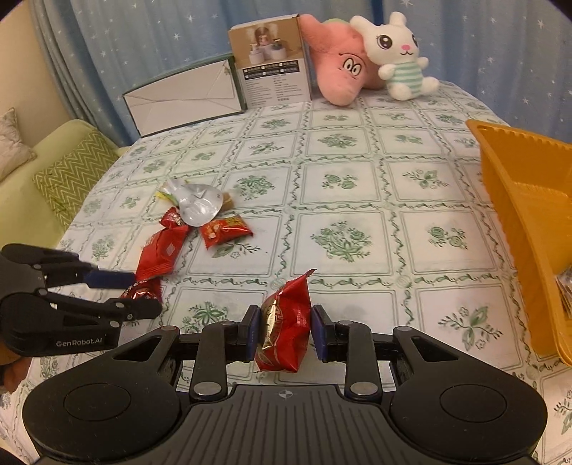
(1) Can you tell how far the green sofa at (60,175) is from the camera, in inches?
Solution: 33 inches.
(2) Using depth, how far is the red snack packet at (286,331) from the green sofa at (60,175), in inches?
Solution: 50 inches.
(3) How far away from the viewer does the surface at (321,215) sit, in inches?
Solution: 10 inches.
(4) From where this photo was taken, how far away is the red snack packet at (286,331), in inches?
Solution: 5 inches.
(5) Distance from camera to the surface at (234,167): does it exceed 20 inches? Reply YES or NO.
Solution: NO.
(6) Looking at this photo, what's the depth of the surface at (198,220), in inches?
Solution: 11 inches.
(7) Find the distance between the surface at (488,171) and the surface at (321,215). Answer in inches.
Solution: 8 inches.
(8) How far away from the viewer does the surface at (458,341) sit, in inches?
Solution: 6 inches.
